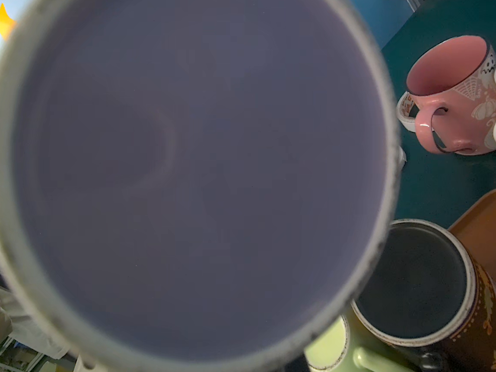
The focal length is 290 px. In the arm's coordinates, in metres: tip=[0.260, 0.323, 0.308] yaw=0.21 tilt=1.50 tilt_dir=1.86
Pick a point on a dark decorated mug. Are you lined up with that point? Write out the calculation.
Dark decorated mug: at (444, 297)
Going straight down, the gripper lands: below the image
Offset right in the image: about 0.043 m
Offset up in the image: about 0.084 m
Image right, in the arm's axes = (cos(yaw), sin(yaw)) = (cos(0.21), sin(0.21)) = (0.978, 0.208)
Image up, in the arm's axes = (-sin(yaw), cos(yaw)) = (-0.208, 0.978)
Move = offset right * image right + offset up * image up = 0.043 * (0.978, 0.208) + 0.084 * (-0.208, 0.978) = (0.025, 0.091) m
Target = tip + move = (0.260, 0.323) + (0.025, 0.091) = (0.285, 0.414) m
Length of the move = sqrt(0.025^2 + 0.091^2) = 0.094 m
Lined up (within 0.02 m)? 0.094 >= 0.02, so no
